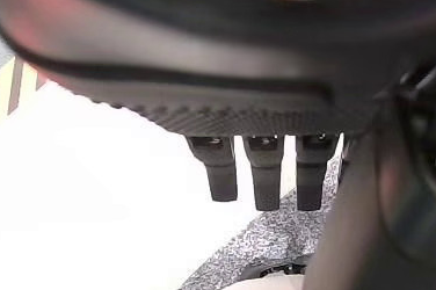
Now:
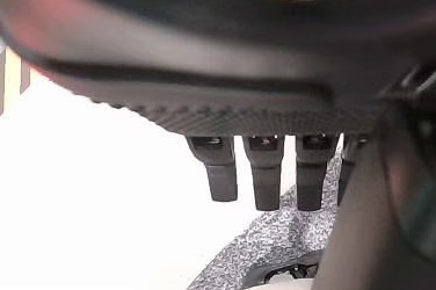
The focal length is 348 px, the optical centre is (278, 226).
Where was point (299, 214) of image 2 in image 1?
[296, 216]
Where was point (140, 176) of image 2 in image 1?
[145, 174]
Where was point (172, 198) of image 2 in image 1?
[173, 197]
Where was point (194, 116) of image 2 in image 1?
on the gripper
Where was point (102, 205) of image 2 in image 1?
[105, 200]
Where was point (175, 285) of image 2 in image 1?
[171, 281]
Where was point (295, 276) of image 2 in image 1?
[288, 274]
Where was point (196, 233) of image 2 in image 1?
[195, 231]
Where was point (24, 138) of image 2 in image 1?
[36, 132]
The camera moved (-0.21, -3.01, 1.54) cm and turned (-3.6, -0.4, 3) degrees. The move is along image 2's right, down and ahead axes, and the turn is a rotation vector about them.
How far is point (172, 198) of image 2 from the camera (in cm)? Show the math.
Match in image 1: (173, 197)
Lens distortion: small
Corrected for the turn = (173, 197) rotated by (3.6, 0.4, -3) degrees = (173, 180)
Disparity in y = 180 − 198 = -18 px
Pixels from centre = 180 − 226 = -46 px
Depth = (focal length × move down − pixels from centre × move ahead) ÷ disparity = (348 × (-3.01) − (-46) × 1.54) ÷ (-18) = (-1047.48 − (-70.84)) ÷ (-18) = -976.64 ÷ (-18) = 54.3 cm
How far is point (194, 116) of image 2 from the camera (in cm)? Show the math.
Match in image 1: it moves with the camera, so can't triangulate
Estimated depth ≈ 7.9 cm
